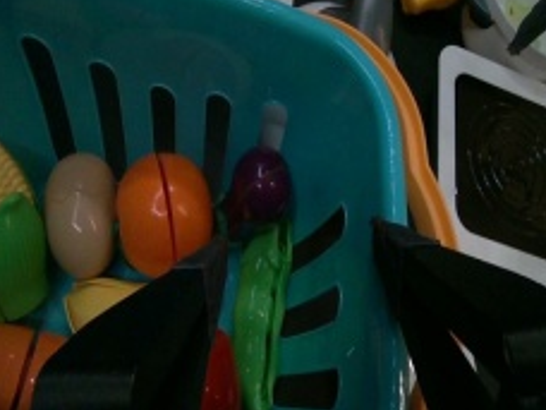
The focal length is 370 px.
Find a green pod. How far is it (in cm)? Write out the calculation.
Pixel: (267, 257)
Edges: (236, 317), (281, 323)
Span in pixels = √((281 - 236)² + (323 - 317)²) = 45 px
Physical span ≈ 2.7 cm
Depth = focal length · physical span / span in pixels = 370 · 2.7 / 45 = 22.2 cm
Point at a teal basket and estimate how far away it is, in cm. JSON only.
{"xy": [120, 56], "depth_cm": 19.2}
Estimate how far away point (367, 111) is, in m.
0.175
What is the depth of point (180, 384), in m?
0.110
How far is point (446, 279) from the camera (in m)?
0.095
